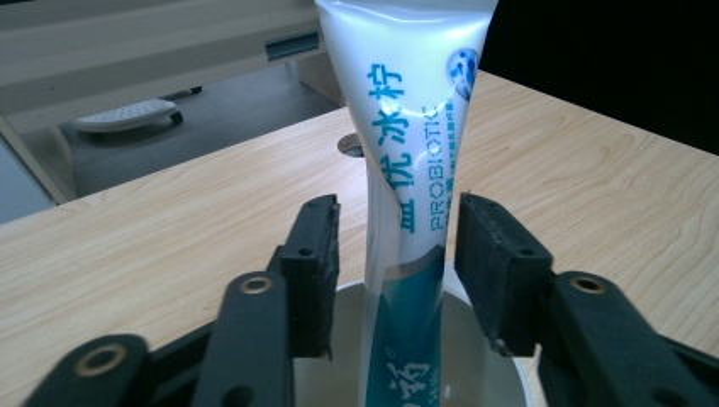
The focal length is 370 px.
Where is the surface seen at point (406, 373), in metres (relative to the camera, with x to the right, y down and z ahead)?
(0.011, 0.042, 0.091)

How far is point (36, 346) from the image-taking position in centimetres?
22.7

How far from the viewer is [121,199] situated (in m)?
0.334

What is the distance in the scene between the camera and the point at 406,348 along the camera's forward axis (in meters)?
0.090

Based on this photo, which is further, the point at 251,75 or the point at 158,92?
the point at 251,75

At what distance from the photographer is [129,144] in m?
1.566

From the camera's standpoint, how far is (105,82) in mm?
1086

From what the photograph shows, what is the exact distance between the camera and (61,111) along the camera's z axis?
42.08 inches

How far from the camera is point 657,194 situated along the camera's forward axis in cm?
30.1

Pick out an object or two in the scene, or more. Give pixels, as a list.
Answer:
- white cup (334,385)

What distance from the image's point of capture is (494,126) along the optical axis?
397 mm

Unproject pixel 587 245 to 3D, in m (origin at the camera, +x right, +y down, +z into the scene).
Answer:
(0.165, 0.030, 0.265)

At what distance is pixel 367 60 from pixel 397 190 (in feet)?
0.096

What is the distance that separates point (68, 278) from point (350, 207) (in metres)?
0.215

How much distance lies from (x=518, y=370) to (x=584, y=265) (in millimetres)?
203

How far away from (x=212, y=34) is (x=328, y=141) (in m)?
1.008

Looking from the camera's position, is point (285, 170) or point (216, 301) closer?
point (216, 301)

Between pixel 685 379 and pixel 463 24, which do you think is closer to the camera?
pixel 685 379
